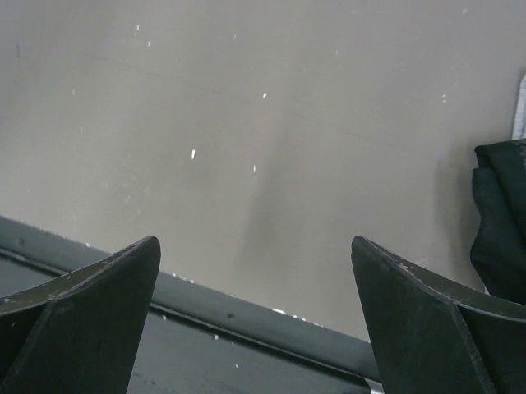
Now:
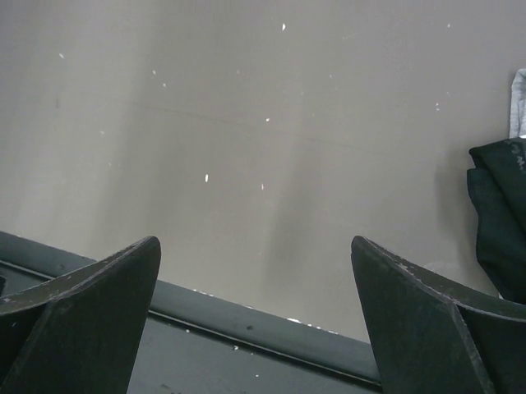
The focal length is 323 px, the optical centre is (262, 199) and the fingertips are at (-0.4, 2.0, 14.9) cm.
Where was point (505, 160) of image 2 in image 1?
[513, 162]
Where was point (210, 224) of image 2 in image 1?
[195, 205]
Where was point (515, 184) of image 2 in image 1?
[520, 187]
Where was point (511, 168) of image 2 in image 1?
[518, 170]
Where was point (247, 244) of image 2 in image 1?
[233, 229]
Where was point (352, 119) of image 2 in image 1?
[353, 103]
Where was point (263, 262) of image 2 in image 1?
[249, 249]
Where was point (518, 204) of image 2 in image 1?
[520, 208]
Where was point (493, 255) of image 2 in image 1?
[488, 256]
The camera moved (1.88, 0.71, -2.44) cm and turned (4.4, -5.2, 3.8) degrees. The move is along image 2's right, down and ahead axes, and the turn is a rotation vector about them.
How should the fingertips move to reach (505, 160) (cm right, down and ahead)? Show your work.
In image 1: (513, 162)
Lens distortion: small
With the camera's turn undone = (513, 162) rotated by (-4.4, 5.2, -3.8) degrees = (559, 166)
Disparity in x = 559 - 505 = 54 px
Pixels from centre = 559 - 262 = 297 px
Depth = (focal length * move right - pixels from centre * move ahead) / disparity = (323 * 1.88 - 297 * (-2.44)) / 54 = (607.24 - (-724.68)) / 54 = 1331.92 / 54 = 24.7 cm
Right of the camera ≈ 18.9 cm
Down from the camera ≈ -3.0 cm
From the fingertips = (right, down, depth) - fingertips = (18.9, -3.0, 24.7) - (-0.4, 2.0, 14.9) = (19.3, -5.0, 9.8) cm
Between the fingers? no
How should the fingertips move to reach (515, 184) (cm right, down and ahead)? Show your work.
In image 1: (520, 187)
Lens distortion: small
With the camera's turn undone = (520, 187) rotated by (-4.4, 5.2, -3.8) degrees = (571, 192)
Disparity in x = 571 - 515 = 56 px
Pixels from centre = 571 - 262 = 309 px
Depth = (focal length * move right - pixels from centre * move ahead) / disparity = (323 * 1.88 - 309 * (-2.44)) / 56 = (607.24 - (-753.96)) / 56 = 1361.2 / 56 = 24.3 cm
Right of the camera ≈ 19.3 cm
Down from the camera ≈ -1.2 cm
From the fingertips = (right, down, depth) - fingertips = (19.3, -1.2, 24.3) - (-0.4, 2.0, 14.9) = (19.7, -3.2, 9.4) cm
Between the fingers? no
